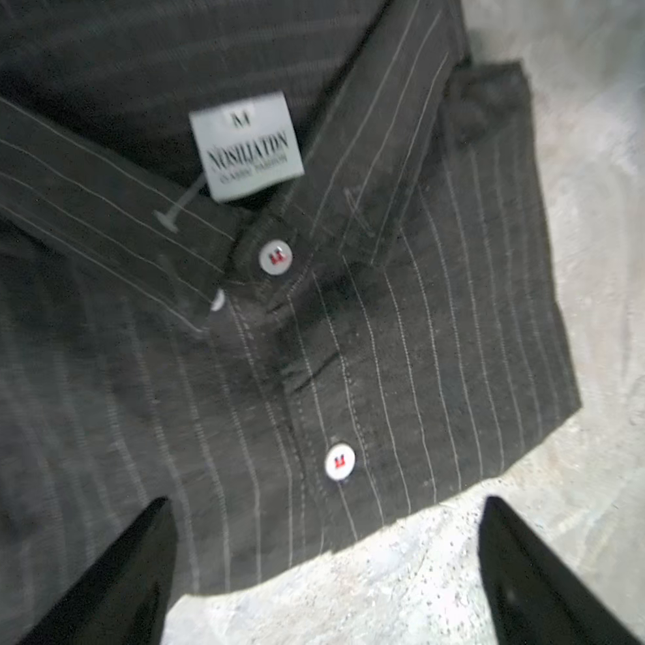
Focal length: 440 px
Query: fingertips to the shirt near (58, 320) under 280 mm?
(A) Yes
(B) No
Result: A
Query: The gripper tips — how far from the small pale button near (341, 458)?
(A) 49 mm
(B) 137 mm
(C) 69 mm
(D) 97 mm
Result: C
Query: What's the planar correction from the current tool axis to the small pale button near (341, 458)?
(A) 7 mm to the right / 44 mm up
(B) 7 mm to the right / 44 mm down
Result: B
